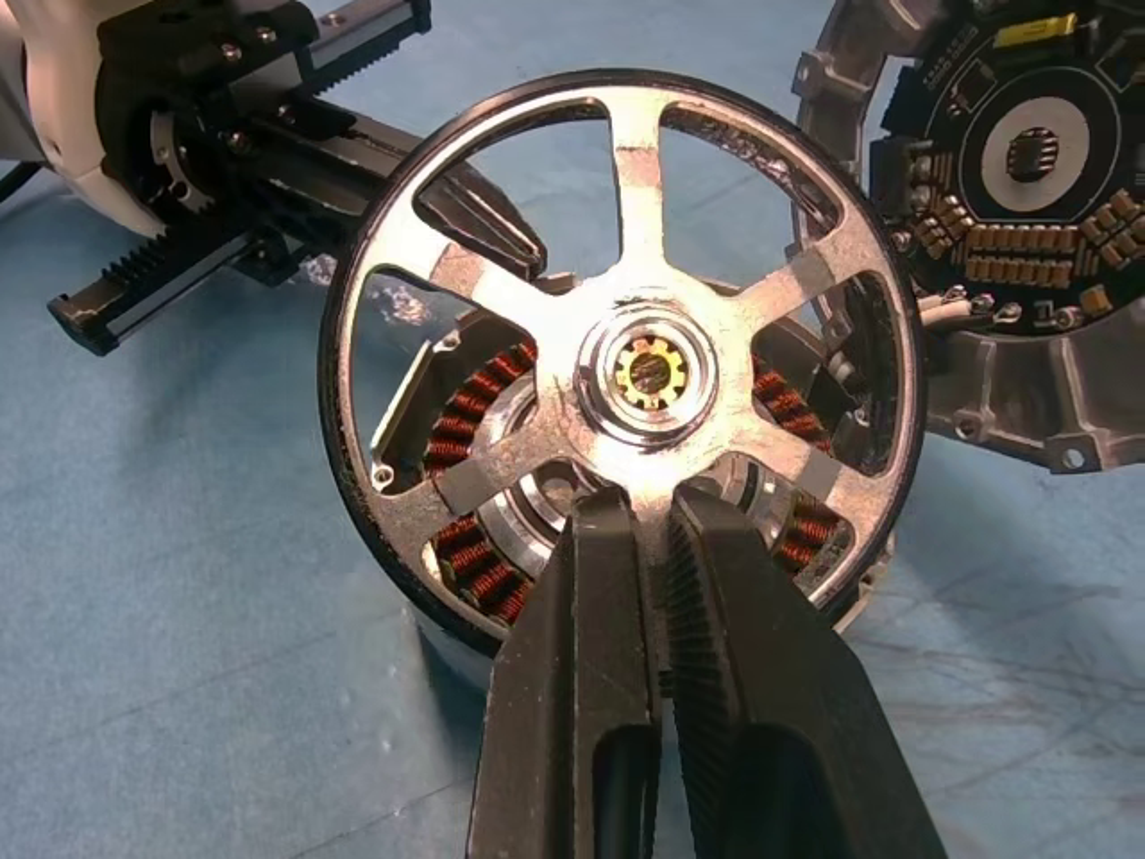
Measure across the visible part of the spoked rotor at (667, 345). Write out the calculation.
True span: about 7.9 cm
Opposite edges: (320, 389), (915, 314)
Span in pixels = sqrt((915 - 320)^2 + (389 - 314)^2) = 600 px
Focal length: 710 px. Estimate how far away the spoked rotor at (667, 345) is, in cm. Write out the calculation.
Depth = focal length * true span / span in pixels = 710 * 7.9 / 600 = 9.3 cm
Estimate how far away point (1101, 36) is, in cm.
10.3
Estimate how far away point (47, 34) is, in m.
0.147
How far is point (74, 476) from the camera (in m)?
0.173
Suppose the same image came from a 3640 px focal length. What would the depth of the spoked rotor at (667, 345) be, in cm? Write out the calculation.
Depth = focal length * true span / span in pixels = 3640 * 7.9 / 600 = 47.9 cm
